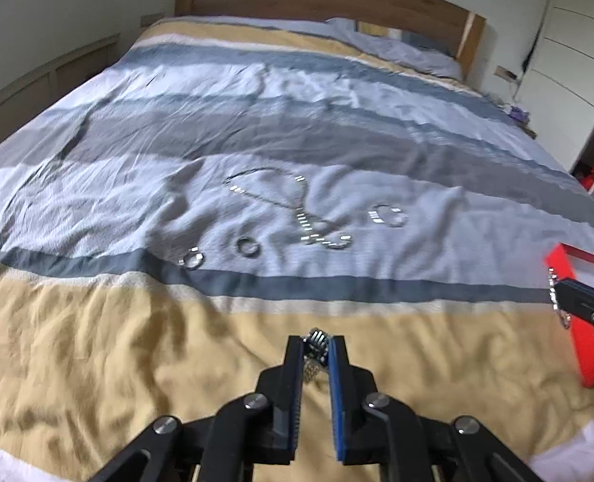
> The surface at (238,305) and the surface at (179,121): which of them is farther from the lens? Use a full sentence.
For the surface at (238,305) versus the surface at (179,121), the deeper object is the surface at (179,121).
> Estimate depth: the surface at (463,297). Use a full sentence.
In this image, the depth of the surface at (463,297) is roughly 9.7 in.
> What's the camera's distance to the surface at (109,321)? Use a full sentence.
The depth of the surface at (109,321) is 7.3 in.
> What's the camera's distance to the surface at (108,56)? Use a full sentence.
Relative to the camera, the surface at (108,56) sits at a depth of 52.8 in.
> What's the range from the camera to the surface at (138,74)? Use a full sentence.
In this image, the depth of the surface at (138,74) is roughly 26.2 in.
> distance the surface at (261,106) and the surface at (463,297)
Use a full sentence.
A string stretched from the surface at (261,106) to the surface at (463,297) would measure 17.8 in.
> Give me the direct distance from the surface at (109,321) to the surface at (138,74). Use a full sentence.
Taking depth into account, the surface at (109,321) and the surface at (138,74) are 31.4 in apart.
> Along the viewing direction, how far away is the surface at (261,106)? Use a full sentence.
The estimated depth of the surface at (261,106) from the camera is 19.6 in.
